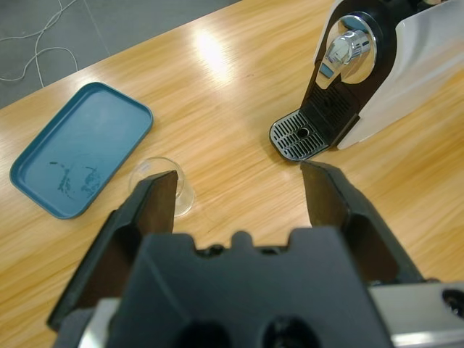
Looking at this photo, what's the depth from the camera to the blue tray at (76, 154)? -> Roughly 38.3 centimetres.
